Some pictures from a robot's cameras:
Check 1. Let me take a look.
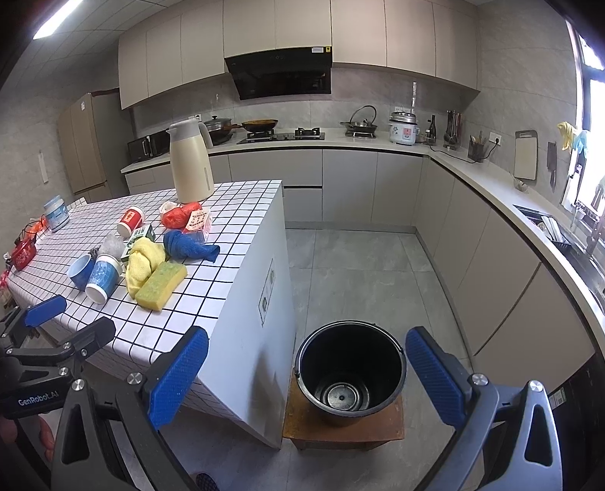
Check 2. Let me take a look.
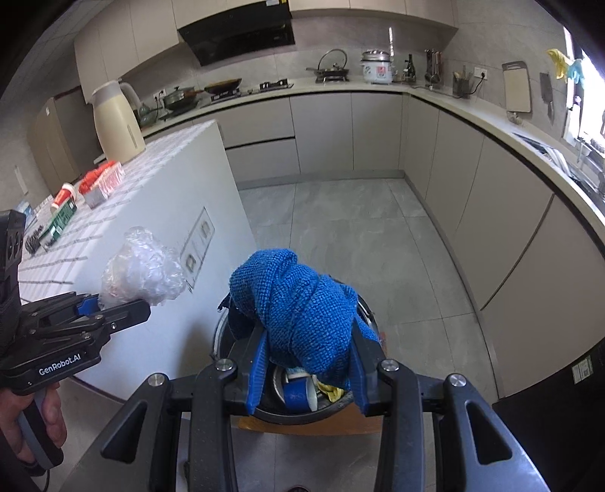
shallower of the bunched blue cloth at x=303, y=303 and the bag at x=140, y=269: the bunched blue cloth
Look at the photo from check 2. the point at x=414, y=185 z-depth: 153.2 centimetres
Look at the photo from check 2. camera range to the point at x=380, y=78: 121.9 centimetres
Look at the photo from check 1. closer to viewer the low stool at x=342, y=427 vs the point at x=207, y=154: the low stool at x=342, y=427
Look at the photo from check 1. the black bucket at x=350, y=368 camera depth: 60.1 centimetres
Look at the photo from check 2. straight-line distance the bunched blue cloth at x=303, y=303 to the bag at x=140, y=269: 12.9 centimetres
